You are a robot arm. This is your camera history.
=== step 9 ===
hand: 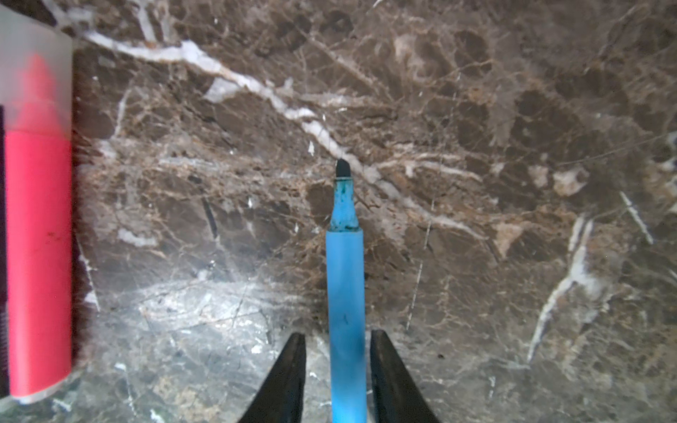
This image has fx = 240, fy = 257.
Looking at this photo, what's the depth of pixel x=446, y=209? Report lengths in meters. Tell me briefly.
About 0.106 m from the camera.
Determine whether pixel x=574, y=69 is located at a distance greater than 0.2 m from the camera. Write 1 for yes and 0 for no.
0
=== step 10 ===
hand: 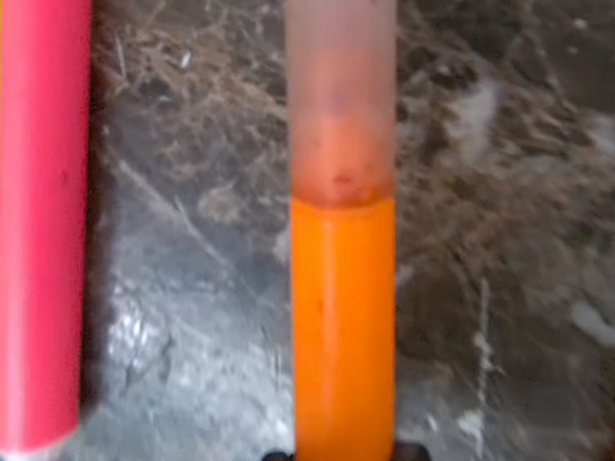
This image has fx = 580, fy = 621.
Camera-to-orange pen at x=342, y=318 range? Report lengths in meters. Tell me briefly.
Its depth is about 0.082 m.
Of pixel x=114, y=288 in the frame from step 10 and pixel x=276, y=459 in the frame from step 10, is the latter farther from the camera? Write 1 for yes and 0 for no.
0
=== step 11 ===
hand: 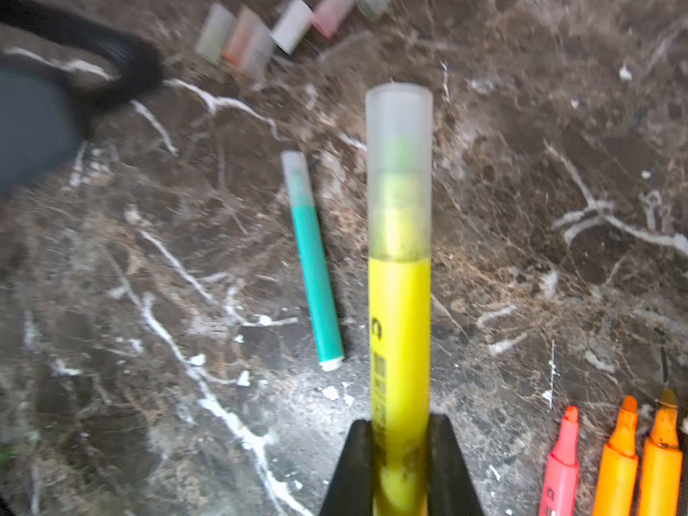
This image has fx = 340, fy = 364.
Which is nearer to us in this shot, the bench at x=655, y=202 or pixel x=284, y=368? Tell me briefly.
It looks like the bench at x=655, y=202 is nearer.
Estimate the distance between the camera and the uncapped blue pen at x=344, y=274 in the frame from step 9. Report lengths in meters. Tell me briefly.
Close to 0.092 m.
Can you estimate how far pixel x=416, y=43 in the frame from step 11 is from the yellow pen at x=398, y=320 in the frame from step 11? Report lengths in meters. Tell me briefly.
roughly 0.206 m
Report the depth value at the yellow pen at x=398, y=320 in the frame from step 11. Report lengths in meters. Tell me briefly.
Looks like 0.078 m.
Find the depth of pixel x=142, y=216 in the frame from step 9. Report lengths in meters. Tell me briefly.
That's 0.099 m.
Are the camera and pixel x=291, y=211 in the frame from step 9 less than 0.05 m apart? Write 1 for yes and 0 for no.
0
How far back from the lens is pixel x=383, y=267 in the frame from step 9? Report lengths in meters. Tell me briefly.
Approximately 0.108 m.
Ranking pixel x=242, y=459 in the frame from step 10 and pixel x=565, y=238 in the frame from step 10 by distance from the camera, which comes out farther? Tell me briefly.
Pixel x=242, y=459 in the frame from step 10, it's more distant.
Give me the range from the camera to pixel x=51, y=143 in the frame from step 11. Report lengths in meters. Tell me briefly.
Depth: 0.077 m.
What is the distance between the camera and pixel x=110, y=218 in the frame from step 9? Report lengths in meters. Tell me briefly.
Roughly 0.099 m from the viewpoint.
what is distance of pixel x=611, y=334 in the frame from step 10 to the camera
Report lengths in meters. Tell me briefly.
Its depth is about 0.114 m.
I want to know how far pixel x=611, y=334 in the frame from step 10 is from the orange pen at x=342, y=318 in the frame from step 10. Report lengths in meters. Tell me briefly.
About 0.064 m.
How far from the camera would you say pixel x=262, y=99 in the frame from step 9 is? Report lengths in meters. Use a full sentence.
Pixel x=262, y=99 in the frame from step 9 sits about 0.097 m away.
